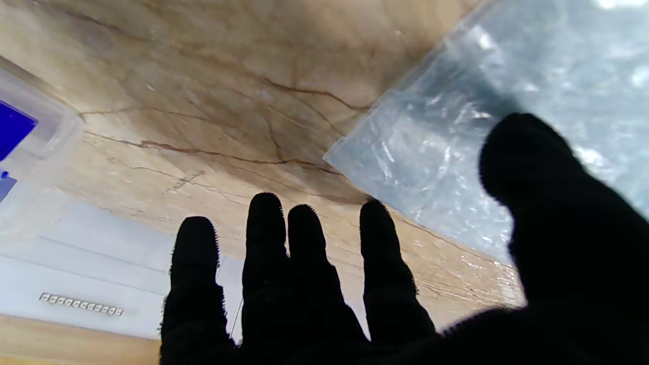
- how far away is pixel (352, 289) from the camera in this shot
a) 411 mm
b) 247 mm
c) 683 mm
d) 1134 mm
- a
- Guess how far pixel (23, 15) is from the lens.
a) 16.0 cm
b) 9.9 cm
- b
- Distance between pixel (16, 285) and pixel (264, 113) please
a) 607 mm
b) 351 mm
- b
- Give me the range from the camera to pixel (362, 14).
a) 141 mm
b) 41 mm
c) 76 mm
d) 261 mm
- c
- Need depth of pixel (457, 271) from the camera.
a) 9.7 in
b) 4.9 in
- a
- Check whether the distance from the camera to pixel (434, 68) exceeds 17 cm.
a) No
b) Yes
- a
